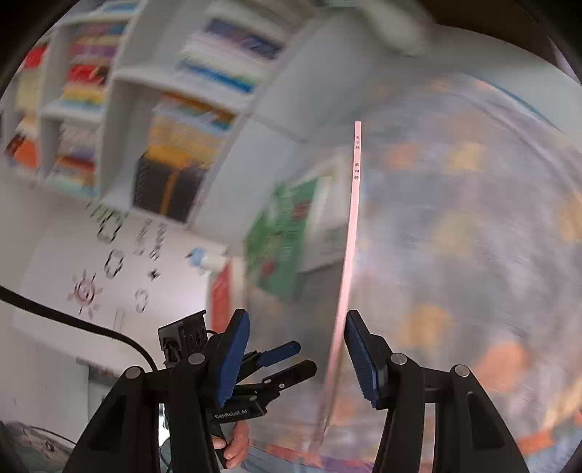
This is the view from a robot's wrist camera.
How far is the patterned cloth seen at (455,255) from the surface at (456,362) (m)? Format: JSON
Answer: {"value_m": 0.094}
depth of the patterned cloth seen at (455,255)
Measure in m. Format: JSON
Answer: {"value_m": 0.163}
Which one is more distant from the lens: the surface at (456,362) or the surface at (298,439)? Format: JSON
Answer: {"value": "surface at (298,439)"}
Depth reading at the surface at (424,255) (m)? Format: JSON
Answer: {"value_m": 0.191}
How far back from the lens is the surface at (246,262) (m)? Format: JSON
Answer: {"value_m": 0.575}
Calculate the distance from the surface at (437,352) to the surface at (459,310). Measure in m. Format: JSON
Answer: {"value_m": 0.041}
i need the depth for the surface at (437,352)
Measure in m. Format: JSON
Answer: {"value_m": 0.151}
